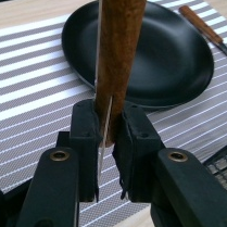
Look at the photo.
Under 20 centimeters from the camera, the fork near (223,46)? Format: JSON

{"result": false}

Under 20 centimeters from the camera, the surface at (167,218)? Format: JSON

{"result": true}

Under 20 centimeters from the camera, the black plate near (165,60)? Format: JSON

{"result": false}

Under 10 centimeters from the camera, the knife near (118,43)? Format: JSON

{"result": true}

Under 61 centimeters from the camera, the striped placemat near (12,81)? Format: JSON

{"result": true}

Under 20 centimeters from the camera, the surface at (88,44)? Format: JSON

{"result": false}

